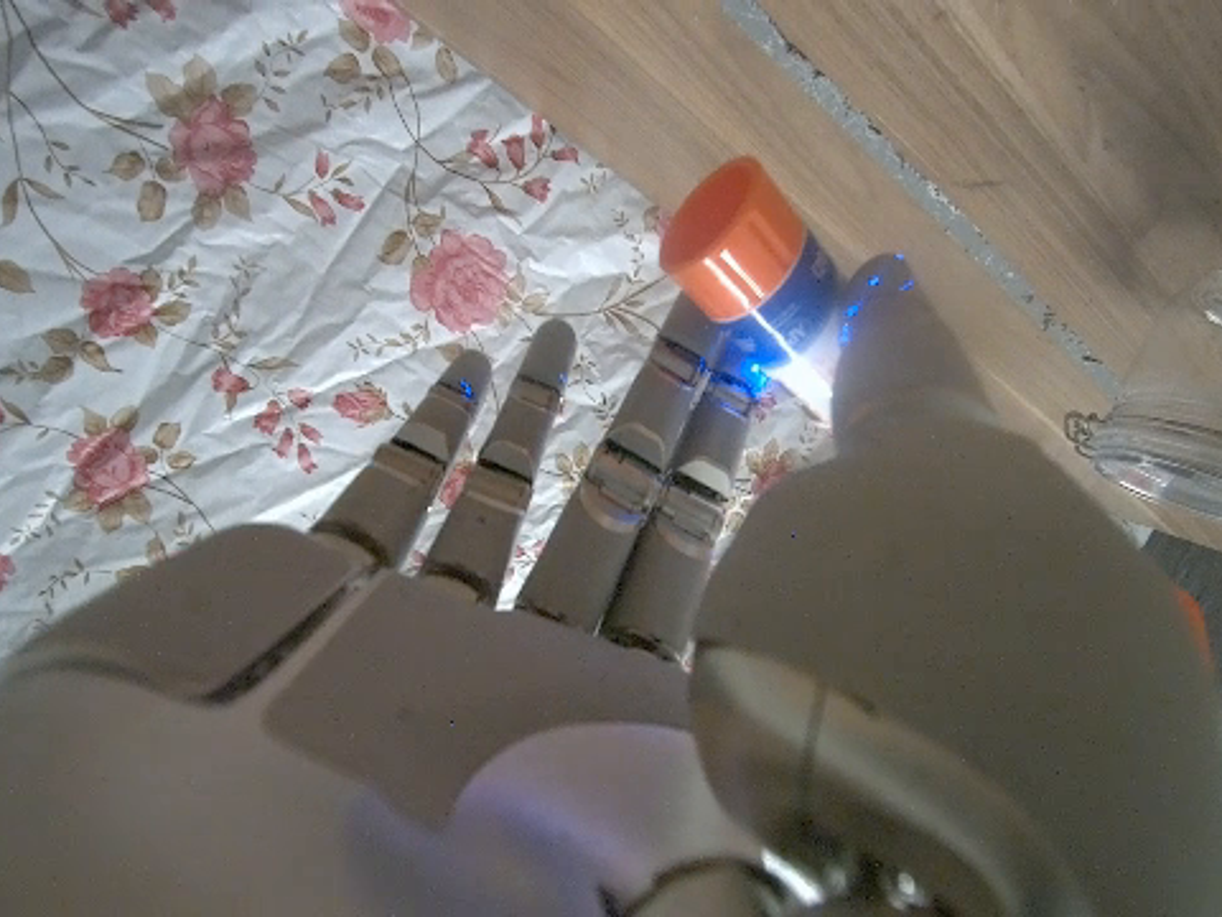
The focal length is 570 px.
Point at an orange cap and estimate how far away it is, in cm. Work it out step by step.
Location: (734, 240)
Edge pixels: (691, 194), (776, 285)
Span in pixels = sqrt((776 - 691)**2 + (285 - 194)**2) = 125 px
True span ~ 2.6 cm
Distance from the camera = focal length * true span / span in pixels = 570 * 2.6 / 125 = 11.9 cm
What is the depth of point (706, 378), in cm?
13.4
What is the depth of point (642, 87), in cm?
35.0
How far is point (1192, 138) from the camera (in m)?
0.201
